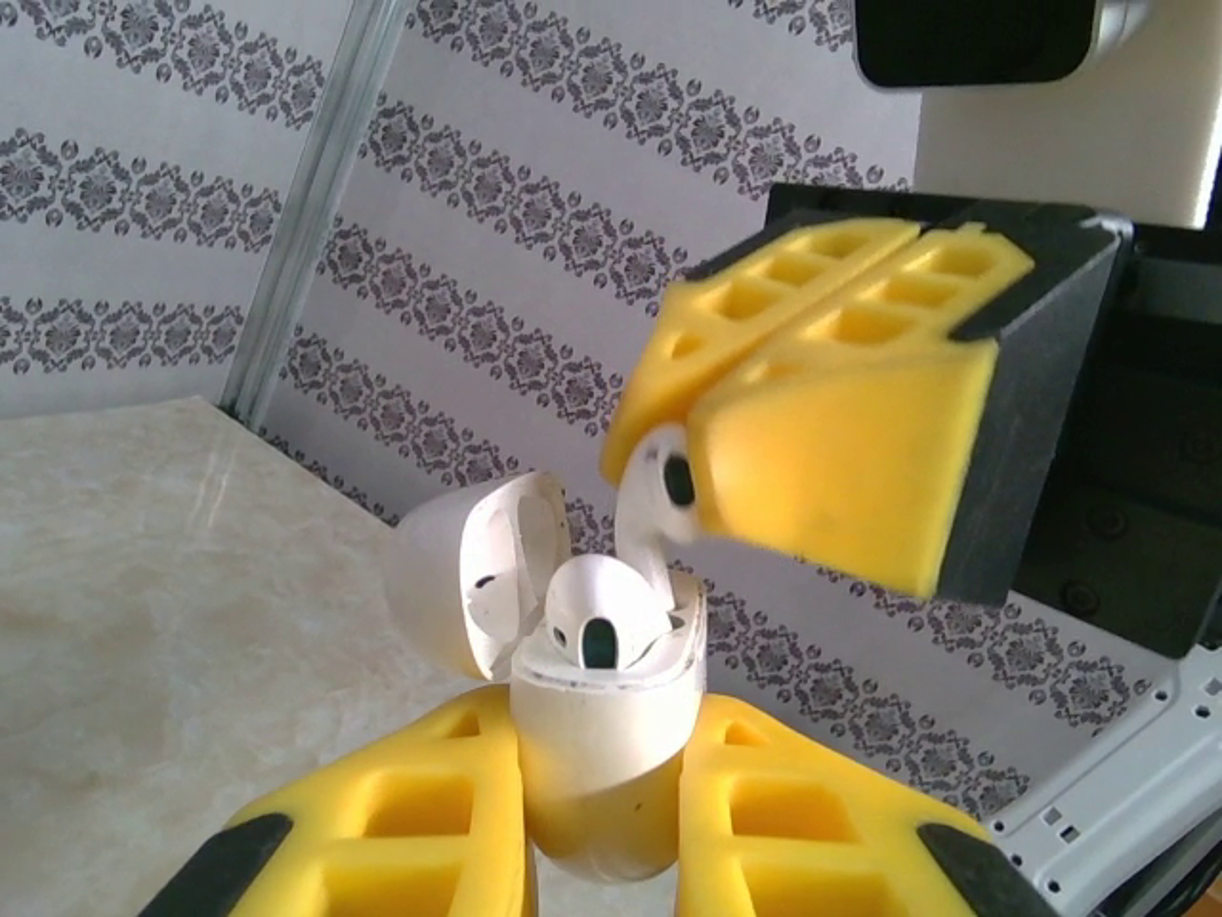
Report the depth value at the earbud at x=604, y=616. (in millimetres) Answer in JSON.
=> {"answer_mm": 80}
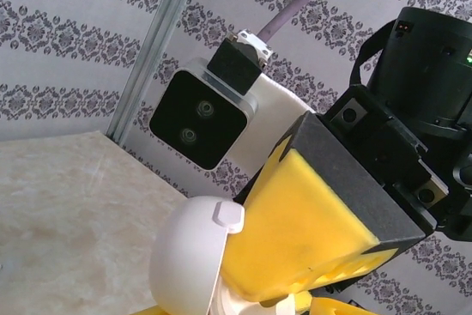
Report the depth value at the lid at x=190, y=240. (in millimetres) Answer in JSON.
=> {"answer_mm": 72}
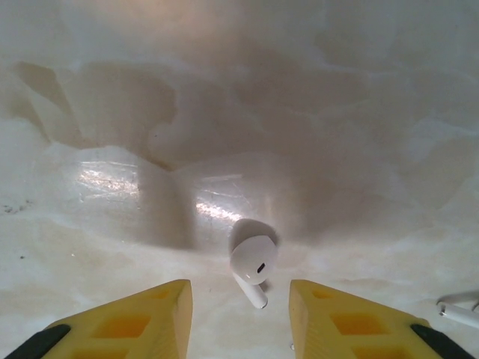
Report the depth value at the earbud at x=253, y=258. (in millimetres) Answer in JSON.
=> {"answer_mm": 98}
